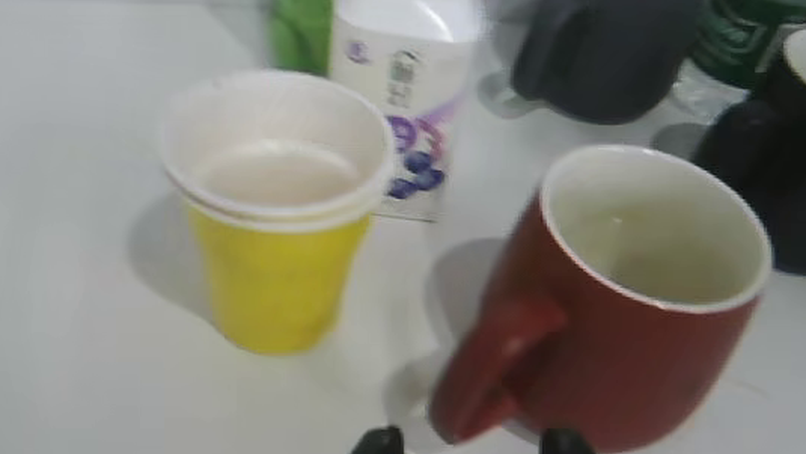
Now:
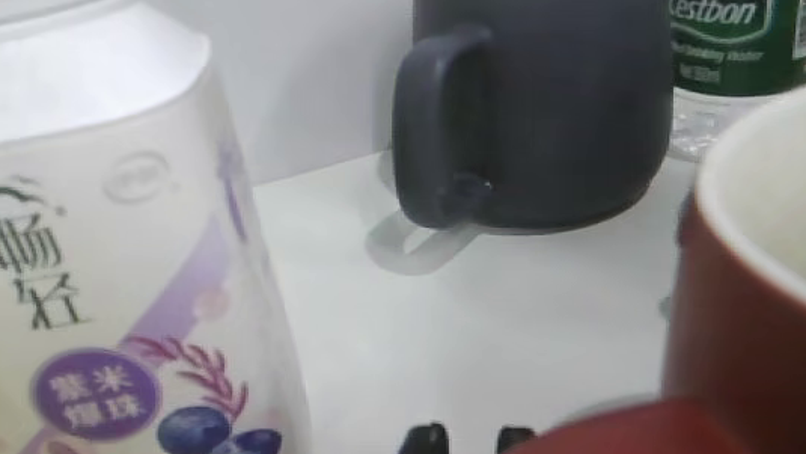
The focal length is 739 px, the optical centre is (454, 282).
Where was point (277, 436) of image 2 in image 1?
[443, 175]
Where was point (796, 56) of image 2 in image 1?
[757, 71]
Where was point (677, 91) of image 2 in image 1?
[688, 62]
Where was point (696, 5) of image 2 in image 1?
[718, 19]
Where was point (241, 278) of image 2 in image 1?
[461, 109]
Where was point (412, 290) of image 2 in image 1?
[498, 126]
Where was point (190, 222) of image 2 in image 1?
[457, 84]
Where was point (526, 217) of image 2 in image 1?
[572, 108]
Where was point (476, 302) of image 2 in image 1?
[530, 146]
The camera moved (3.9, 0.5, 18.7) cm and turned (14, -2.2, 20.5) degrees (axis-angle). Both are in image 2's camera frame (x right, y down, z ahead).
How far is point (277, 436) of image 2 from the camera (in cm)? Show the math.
Same point in image 1: (443, 175)
Lens distortion: small
Corrected for the turn = (443, 175) rotated by (-14, 2.2, -20.5) degrees = (466, 358)
Parallax in x = 466 - 277 = 189 px
Pixels from centre = 466 - 454 = 12 px
Depth = (focal length * move right - pixels from centre * move ahead) / parallax = (739 * 3.9 - 12 * 18.7) / 189 = (2882.1 - 224.4) / 189 = 2657.7 / 189 = 14.1 cm
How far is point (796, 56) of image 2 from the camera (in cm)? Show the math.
Same point in image 1: (757, 71)
Lens distortion: small
Corrected for the turn = (757, 71) rotated by (-14, 2.2, -20.5) degrees = (714, 159)
Parallax in y = 159 - 56 = 103 px
Pixels from centre = 159 - 282 = -123 px
Depth = (focal length * move down - pixels from centre * move ahead) / parallax = (739 * 0.5 - (-123) * 18.7) / 103 = (369.5 - (-2300.1)) / 103 = 2669.6 / 103 = 25.9 cm
